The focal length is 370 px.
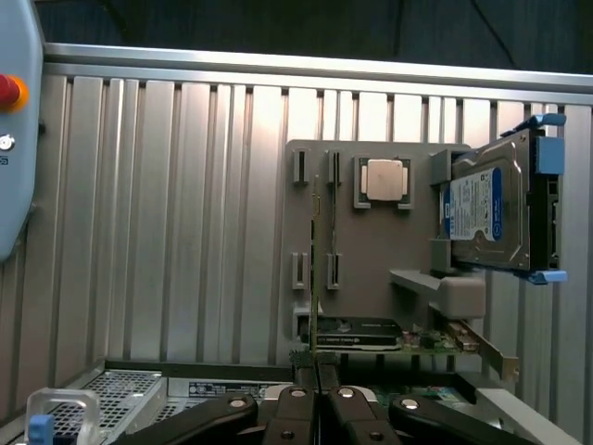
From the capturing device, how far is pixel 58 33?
123.0 cm

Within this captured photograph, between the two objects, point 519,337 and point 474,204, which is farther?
point 519,337

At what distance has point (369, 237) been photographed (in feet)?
1.30

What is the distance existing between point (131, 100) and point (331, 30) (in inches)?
42.57

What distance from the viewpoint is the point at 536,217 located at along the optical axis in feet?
0.83

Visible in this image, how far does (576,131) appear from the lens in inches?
16.51

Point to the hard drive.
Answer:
(486, 209)

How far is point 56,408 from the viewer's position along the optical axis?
1.003 ft

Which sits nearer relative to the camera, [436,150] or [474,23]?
[436,150]

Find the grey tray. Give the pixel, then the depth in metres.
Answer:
(372,247), 0.397 metres

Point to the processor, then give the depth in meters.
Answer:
(384, 178), 0.387 meters

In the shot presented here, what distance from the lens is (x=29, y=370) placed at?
1.268 ft

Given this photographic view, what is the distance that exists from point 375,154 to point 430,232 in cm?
10.5

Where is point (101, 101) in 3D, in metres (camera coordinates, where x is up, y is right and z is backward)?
(0.139, -0.216, -0.403)

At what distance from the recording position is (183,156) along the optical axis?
1.320 ft

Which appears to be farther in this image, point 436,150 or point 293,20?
point 293,20

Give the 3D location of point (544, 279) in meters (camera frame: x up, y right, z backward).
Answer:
(-0.036, 0.168, -0.244)

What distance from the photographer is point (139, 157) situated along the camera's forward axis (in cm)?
40.1

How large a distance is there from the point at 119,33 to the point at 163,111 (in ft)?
3.59

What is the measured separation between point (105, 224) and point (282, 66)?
26.3 cm
